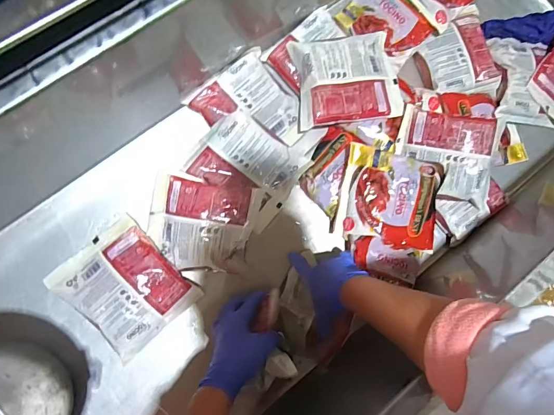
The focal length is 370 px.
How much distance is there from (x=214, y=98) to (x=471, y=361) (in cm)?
49.0

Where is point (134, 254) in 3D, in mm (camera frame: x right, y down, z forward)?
(-208, 69, 577)

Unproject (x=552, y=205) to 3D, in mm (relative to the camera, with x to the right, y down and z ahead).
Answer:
(489, -4, 619)

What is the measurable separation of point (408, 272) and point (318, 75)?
0.34 m

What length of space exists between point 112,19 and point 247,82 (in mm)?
234

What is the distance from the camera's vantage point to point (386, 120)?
0.60 metres

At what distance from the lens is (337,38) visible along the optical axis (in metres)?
0.61

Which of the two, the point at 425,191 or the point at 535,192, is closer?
the point at 425,191

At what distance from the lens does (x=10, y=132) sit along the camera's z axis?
0.58 m

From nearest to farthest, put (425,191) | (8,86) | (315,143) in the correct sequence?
1. (8,86)
2. (425,191)
3. (315,143)

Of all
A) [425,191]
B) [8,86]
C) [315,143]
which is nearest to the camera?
[8,86]

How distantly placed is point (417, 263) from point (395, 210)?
9.8 centimetres

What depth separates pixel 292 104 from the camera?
0.61 m

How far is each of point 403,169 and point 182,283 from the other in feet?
1.25

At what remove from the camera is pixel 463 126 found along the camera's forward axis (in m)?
0.56

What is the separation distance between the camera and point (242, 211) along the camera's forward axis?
1.923 feet

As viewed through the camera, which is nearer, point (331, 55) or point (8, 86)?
point (8, 86)

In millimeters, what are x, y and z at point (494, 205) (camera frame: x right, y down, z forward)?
(364, -3, 593)

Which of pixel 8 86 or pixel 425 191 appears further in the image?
pixel 425 191

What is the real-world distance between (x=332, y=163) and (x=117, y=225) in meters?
0.34

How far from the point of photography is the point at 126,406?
58.8cm

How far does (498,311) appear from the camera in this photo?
0.29m

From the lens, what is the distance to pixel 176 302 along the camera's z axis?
57.7cm
